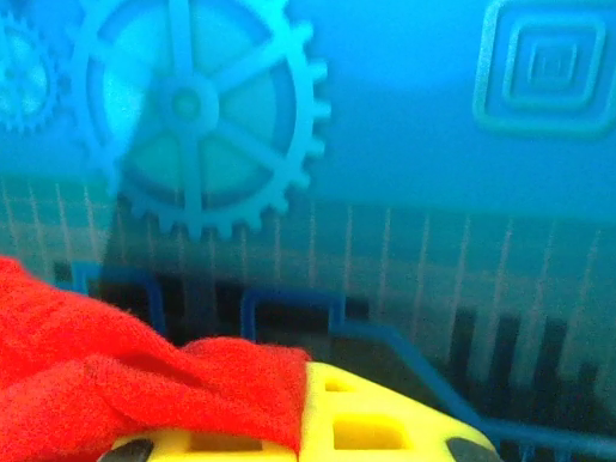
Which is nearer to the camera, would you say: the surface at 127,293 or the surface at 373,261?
I'd say the surface at 373,261.
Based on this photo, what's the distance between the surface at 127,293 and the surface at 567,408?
They're about 50.6 centimetres apart.
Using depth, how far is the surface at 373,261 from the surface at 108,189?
roughly 30.2 centimetres
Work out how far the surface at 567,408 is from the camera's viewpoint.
It's about 50.1 centimetres away.
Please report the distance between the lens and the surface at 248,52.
The camera is 42.9 centimetres from the surface at 248,52.
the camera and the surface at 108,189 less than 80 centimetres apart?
Yes.
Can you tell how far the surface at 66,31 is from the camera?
About 45.3 centimetres from the camera.
